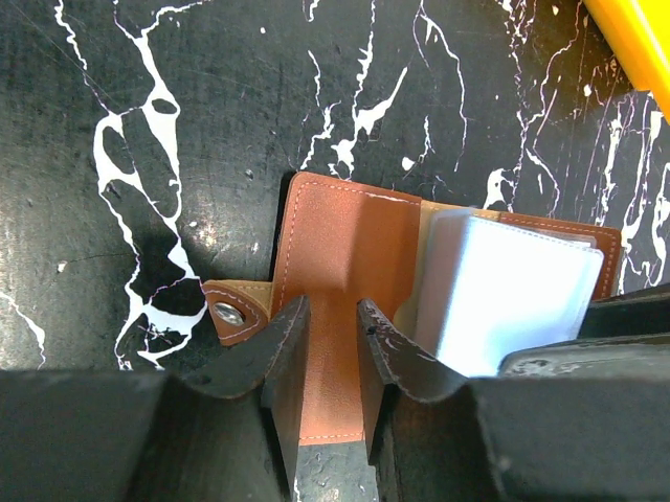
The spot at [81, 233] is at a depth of 12.0 cm.
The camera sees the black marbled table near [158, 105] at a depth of 12.7 cm.
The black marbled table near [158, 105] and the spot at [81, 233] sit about 4.6 cm from each other.
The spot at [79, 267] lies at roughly 12.1 cm from the camera.
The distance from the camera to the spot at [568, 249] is 14.1 cm.
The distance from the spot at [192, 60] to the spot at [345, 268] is 8.8 cm.
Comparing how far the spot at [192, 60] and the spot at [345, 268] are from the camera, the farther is the spot at [345, 268].
